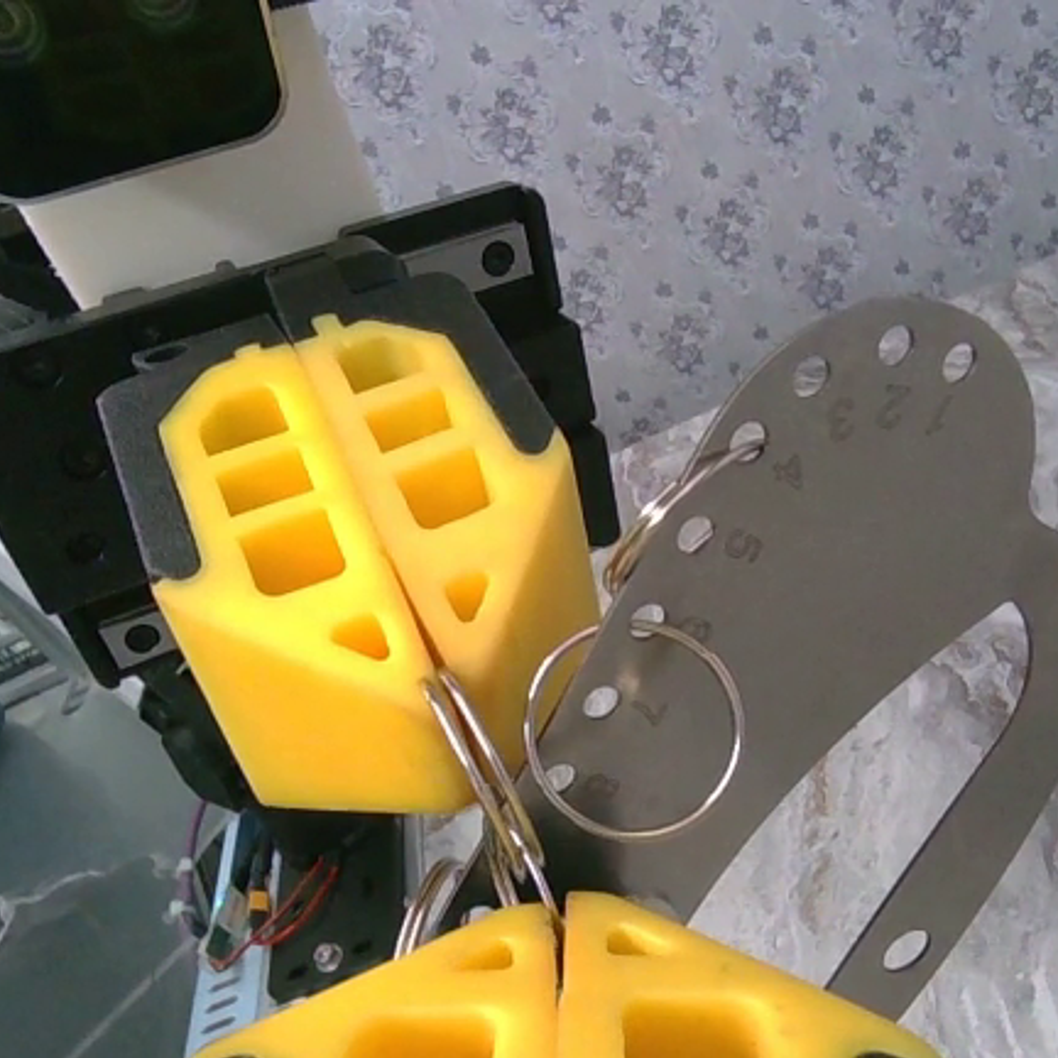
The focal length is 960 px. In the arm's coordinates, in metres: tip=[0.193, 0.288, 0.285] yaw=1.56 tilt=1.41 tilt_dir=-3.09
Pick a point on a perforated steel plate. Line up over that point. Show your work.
Perforated steel plate: pixel (863, 515)
Spot straight below the gripper: below the picture
Offset right in the picture ≈ 0.042 m
Offset up in the picture ≈ 0.032 m
Picture right, in the arm's axes = (cos(yaw), sin(yaw)) = (cos(1.56), sin(1.56)) = (0.011, 1.000)
Picture up, in the arm's axes = (-sin(yaw), cos(yaw)) = (-1.000, 0.011)
Move = offset right · picture right + offset up · picture up = 0.042 · (0.011, 1.000) + 0.032 · (-1.000, 0.011) = (-0.032, 0.042) m
New position = tip + move = (0.193, 0.288) + (-0.032, 0.042) = (0.161, 0.330) m
Distance to move = √((-0.032)² + 0.042²) = 0.053 m
Lined up before moving (within 0.02 m)? 0.053 ≥ 0.02, so no
